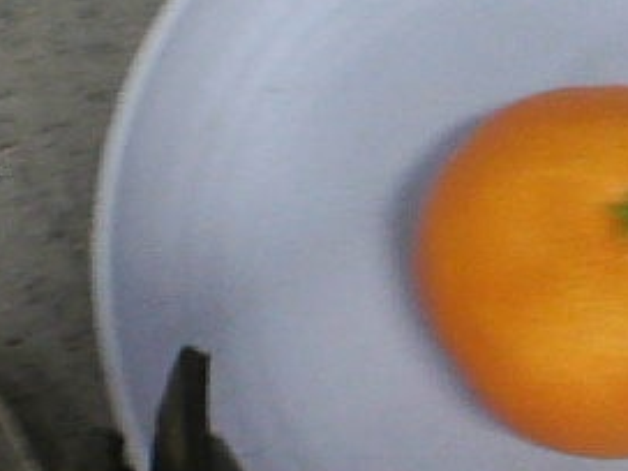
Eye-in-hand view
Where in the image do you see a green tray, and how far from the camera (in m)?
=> Not in view.
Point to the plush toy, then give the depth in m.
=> No plush toy visible.
